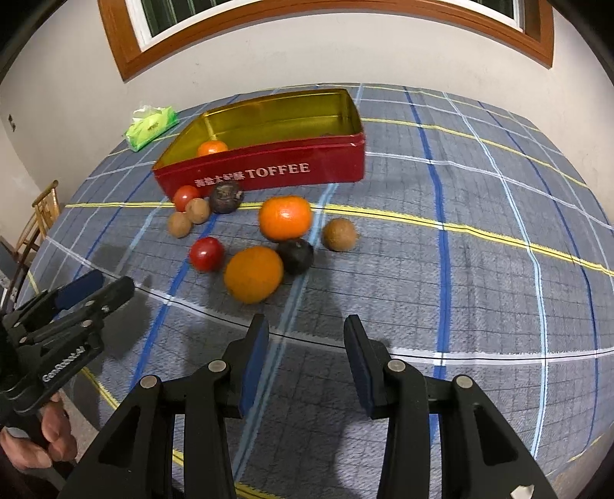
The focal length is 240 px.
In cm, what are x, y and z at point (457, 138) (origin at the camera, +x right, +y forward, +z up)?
(22.5, 26.5, 18.2)

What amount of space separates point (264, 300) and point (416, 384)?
12.0 cm

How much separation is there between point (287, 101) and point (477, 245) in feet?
1.052

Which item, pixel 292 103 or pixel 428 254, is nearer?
pixel 428 254

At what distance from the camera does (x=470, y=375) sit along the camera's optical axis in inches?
4.40

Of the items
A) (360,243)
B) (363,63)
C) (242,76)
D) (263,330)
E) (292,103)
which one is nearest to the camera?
(263,330)

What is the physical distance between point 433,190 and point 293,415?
0.743 ft

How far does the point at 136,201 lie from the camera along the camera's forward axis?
0.909ft

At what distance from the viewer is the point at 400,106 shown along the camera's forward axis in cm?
34.0

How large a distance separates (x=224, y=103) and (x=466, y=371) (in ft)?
2.196

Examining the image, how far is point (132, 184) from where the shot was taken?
1.032ft

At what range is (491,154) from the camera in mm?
239

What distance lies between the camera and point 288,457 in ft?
0.337

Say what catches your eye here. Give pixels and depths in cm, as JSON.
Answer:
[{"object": "mandarin", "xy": [285, 217], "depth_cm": 16.4}, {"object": "orange", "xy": [253, 275], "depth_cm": 14.3}, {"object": "green tissue pack", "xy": [152, 127], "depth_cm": 40.9}, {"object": "red toffee tin", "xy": [269, 173], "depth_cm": 21.8}]

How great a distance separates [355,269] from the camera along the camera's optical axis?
16.8 centimetres

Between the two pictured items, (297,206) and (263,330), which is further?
(297,206)

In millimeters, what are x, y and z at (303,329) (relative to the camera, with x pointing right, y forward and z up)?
(-2, 149, -45)

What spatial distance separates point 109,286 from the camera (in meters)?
0.128
